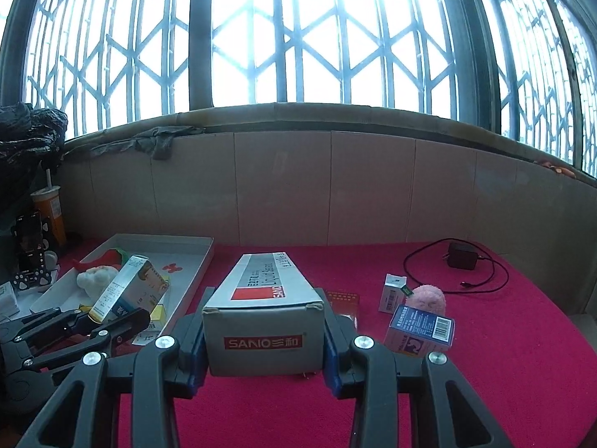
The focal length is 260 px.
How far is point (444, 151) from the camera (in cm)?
47.1
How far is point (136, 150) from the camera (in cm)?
52.3
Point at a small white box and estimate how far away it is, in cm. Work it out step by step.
Location: (263, 319)
Edges: (202, 317), (323, 311)
Apparent size = √((323 - 202)² + (317 - 311)²) = 121 px
Real size ≈ 4.1 cm
Distance = focal length · real size / apparent size = 260 · 4.1 / 121 = 8.8 cm
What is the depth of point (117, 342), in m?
0.150
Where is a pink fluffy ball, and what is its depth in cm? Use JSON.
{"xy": [429, 299], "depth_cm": 26.4}
